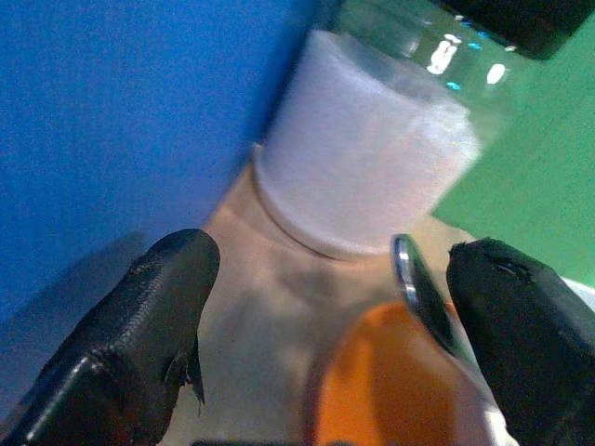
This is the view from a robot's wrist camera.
From the viewpoint of this photo, the spot at pixel (286, 250) is 226 mm away.
A string stretched from the spot at pixel (86, 81) to the spot at pixel (416, 163) would measure 148 mm.
The scene depth at the spot at pixel (86, 81) is 65 mm.
Relative to the camera, the spot at pixel (39, 190) sits at a depth of 67 mm.
